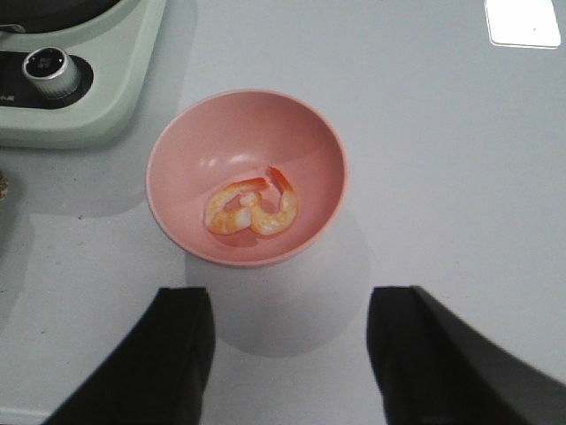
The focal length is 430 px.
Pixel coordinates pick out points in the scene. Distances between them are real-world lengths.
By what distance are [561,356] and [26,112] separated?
0.407 m

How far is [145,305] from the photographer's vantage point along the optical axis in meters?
0.313

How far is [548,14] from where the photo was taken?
432 millimetres

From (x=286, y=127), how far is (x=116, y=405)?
0.278m

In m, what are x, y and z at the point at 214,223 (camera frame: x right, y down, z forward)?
(-0.049, 0.016, 0.320)

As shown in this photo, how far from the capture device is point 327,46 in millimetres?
419

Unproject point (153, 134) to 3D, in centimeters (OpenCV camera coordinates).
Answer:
(-11.0, -5.9, 37.8)

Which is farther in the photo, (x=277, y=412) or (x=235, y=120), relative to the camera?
(x=235, y=120)

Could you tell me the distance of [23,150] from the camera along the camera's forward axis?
37.1 cm

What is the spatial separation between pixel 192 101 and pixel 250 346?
21.9cm

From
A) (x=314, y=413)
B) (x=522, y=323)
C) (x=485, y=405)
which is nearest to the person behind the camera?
(x=485, y=405)

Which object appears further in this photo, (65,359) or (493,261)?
(493,261)

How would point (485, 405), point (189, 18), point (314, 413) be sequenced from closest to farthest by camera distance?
point (485, 405) < point (314, 413) < point (189, 18)

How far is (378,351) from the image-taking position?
0.099m

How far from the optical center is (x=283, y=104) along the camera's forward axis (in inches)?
12.63

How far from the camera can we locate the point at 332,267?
0.324 meters

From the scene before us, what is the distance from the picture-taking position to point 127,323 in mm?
308

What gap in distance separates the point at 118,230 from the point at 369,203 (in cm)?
19.8

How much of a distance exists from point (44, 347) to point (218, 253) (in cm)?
13.3

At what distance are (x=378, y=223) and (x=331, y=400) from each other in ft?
0.432

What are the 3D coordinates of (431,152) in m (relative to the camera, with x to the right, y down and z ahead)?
(0.126, -0.041, 0.366)

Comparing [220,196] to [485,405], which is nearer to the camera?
[485,405]

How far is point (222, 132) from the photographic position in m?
0.334
